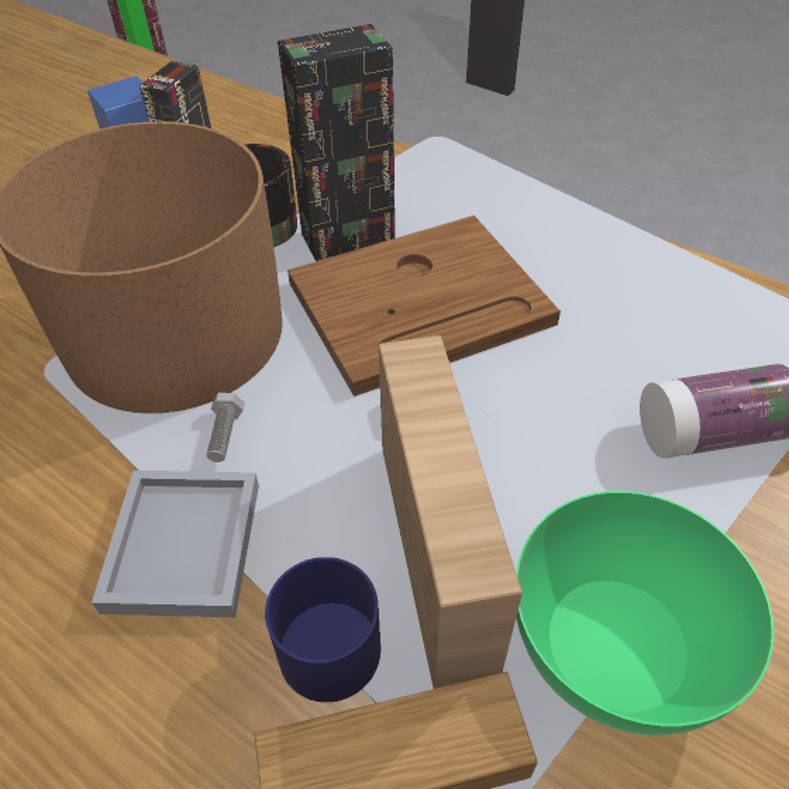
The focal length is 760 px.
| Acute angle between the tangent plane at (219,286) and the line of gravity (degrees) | 0 degrees |
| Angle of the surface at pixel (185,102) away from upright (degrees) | 0 degrees |
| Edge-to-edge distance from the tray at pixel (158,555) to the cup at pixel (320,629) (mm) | 29 millimeters |
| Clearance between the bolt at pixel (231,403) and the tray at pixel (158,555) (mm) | 14 millimeters |
